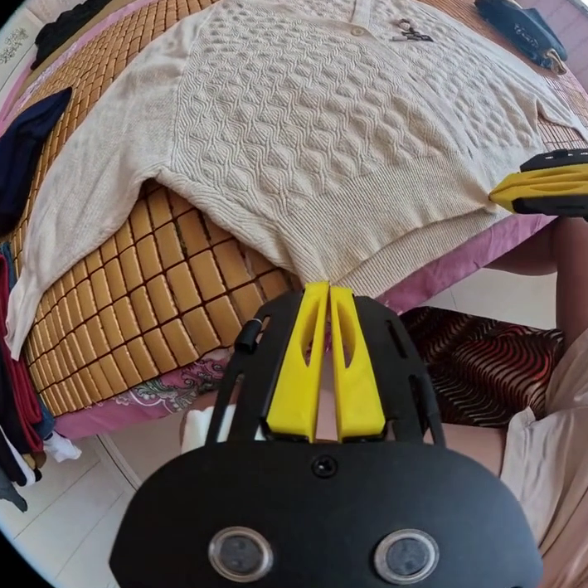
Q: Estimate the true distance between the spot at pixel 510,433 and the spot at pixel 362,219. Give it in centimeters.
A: 28.7 centimeters
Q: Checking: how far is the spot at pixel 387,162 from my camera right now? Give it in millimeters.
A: 188 millimeters
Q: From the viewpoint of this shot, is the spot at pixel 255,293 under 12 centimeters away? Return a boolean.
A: false
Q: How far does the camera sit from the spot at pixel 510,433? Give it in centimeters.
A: 15.8 centimeters
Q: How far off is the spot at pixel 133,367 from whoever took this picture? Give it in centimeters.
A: 20.5 centimeters
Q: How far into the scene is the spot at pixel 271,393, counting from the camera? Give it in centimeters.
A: 7.2 centimeters
